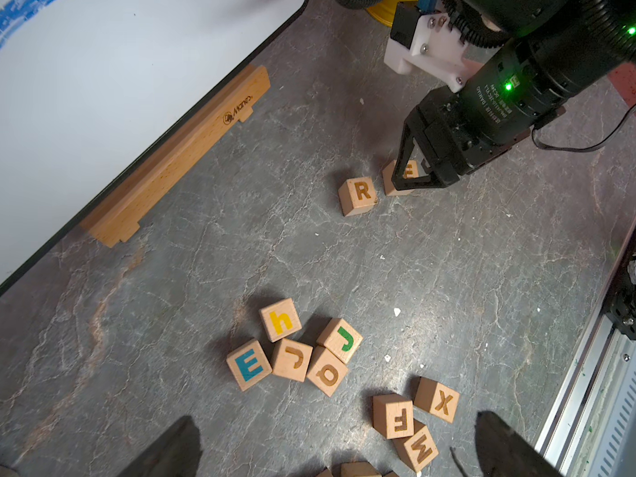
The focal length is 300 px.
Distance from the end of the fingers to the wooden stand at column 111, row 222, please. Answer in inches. 8.4 inches
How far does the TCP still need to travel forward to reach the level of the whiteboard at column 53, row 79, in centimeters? 13.2 centimeters
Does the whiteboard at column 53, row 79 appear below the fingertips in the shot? no
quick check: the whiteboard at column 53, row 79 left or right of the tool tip left
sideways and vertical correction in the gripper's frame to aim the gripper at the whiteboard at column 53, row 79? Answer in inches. left 6.3 inches, up 3.7 inches
